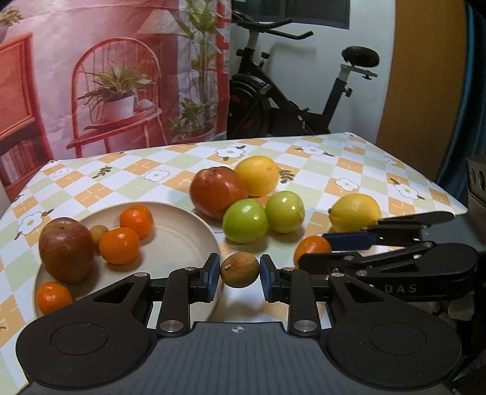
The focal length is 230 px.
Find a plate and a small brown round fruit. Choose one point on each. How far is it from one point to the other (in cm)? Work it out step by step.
Plate: at (182, 240), depth ≈ 23.8 cm
Small brown round fruit: at (240, 269), depth ≈ 14.6 cm
Difference across the image ≈ 6.1 cm
Depth difference = 23.8 - 14.6 = 9.2 cm
Total distance = sqrt(difference across the image^2 + depth difference^2) = sqrt(6.1^2 + 9.2^2) = 11.0 cm
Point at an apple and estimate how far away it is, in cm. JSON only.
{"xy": [66, 250], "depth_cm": 15.5}
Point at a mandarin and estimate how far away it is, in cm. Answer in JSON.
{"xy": [119, 245], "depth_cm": 19.3}
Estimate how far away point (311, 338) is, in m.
0.056
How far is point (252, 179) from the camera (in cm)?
28.9
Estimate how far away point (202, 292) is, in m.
0.103
